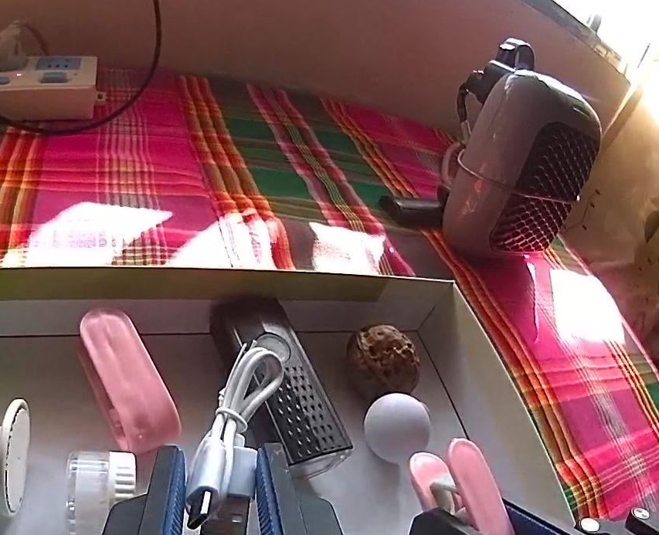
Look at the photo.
1. If I'm looking through this camera, how far away is the surface at (203, 113), in mm? Number only.
351
2. Measure the straight-line distance from the surface at (566, 147) to the surface at (602, 403). Measure in mm. Number only.
162
3. Need depth of the surface at (395, 120) from the camera. Measure in mm. Number only.
501
4. does the camera sit more than 700 millimetres from the surface at (348, 55)
True or false?
false
5. The surface at (203, 113) from the surface at (137, 405), distance, in mm? Number only.
281
6. distance from the surface at (348, 55) to the surface at (24, 251), in mm? Number only.
379
7. what is distance of the surface at (137, 405) to the camera
Measure in mm. Number only.
125
8. Please report the distance between the lens and the surface at (566, 147). Measure in mm. Number only.
275
